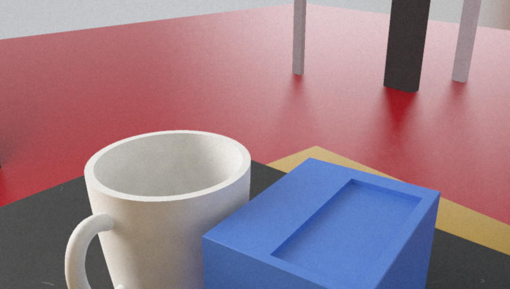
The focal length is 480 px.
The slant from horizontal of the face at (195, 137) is 88 degrees.
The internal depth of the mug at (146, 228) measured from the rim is 3.3 in.
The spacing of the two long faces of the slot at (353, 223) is 1.7 in.
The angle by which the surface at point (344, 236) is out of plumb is 90 degrees.
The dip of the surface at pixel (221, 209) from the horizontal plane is 87 degrees.
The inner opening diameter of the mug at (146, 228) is 3.4 in.
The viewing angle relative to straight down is 67 degrees.
